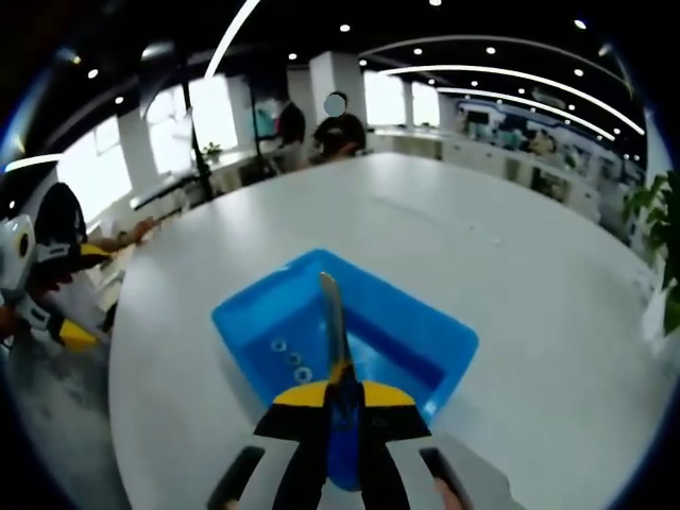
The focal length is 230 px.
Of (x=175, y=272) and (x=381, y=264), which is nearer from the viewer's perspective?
(x=381, y=264)

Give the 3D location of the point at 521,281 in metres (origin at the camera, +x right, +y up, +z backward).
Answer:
(0.241, -0.012, -0.234)

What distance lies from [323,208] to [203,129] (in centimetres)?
401.6

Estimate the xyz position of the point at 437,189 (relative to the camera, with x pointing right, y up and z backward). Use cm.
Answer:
(24.7, 21.4, -52.3)

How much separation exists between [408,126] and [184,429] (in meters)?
5.919

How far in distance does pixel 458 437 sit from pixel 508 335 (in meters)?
0.119

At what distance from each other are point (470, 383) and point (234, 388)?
0.663 ft

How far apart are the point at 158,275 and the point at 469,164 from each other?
258.8 cm

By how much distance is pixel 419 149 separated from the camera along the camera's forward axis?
2.816m

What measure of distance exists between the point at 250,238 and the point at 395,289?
0.306 metres

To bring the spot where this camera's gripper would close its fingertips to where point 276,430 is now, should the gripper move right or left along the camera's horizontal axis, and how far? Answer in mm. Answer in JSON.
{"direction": "left", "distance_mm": 26}

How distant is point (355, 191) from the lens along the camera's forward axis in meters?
0.529

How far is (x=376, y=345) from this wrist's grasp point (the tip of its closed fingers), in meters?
0.069

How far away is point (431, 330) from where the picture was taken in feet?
0.503

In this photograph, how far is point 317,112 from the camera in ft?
10.103

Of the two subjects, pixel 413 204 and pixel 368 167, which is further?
pixel 368 167

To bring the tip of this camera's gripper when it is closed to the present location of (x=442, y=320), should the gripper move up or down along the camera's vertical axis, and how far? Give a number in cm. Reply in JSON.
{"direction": "up", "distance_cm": 2.8}

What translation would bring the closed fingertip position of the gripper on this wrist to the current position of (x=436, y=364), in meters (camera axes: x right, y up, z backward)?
(0.071, -0.012, -0.033)

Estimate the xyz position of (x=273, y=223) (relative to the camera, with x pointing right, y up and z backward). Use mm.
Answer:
(-133, 94, -419)

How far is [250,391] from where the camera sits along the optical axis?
162 millimetres

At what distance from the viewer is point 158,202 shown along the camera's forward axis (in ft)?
9.433

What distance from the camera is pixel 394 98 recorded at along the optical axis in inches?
157.05

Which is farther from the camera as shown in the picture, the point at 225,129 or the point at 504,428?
the point at 225,129

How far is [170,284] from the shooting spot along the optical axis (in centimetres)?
29.4

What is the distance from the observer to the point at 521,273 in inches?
9.66

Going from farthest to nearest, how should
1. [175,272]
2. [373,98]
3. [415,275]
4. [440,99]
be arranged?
[440,99] > [373,98] > [175,272] > [415,275]

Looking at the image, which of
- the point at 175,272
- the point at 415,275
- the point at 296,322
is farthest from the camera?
the point at 175,272
